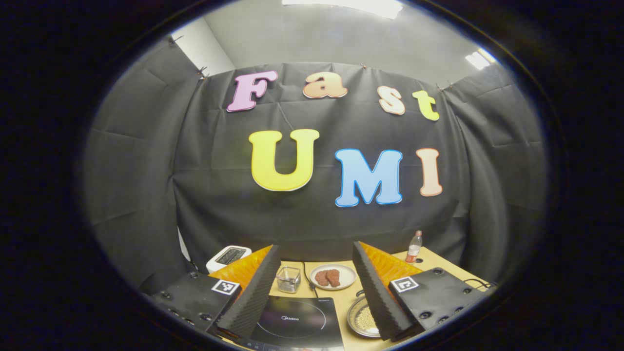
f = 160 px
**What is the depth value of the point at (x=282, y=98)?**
0.825m.

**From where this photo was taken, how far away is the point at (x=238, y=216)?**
0.722m.

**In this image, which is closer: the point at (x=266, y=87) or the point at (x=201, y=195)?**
The point at (x=201, y=195).

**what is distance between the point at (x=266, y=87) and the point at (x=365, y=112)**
0.655m.

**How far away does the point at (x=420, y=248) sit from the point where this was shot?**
0.691m.

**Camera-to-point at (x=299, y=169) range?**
0.773m.

